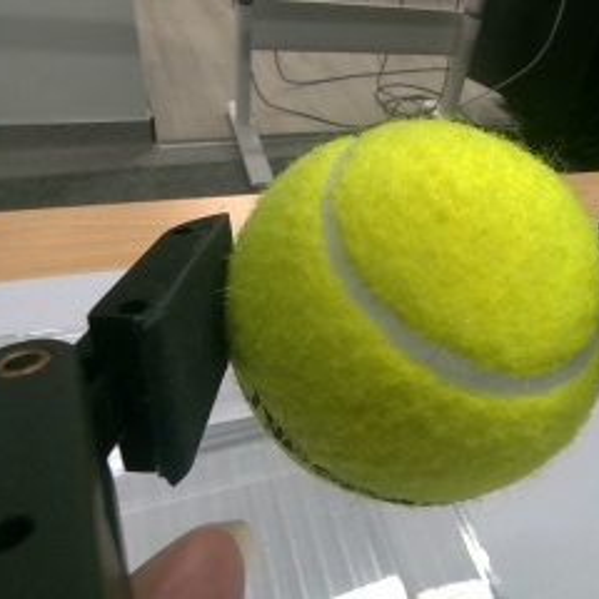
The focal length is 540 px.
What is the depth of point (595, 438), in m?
0.292
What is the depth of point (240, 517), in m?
0.230
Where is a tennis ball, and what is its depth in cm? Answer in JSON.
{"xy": [420, 318], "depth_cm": 6.4}
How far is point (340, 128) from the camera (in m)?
1.981
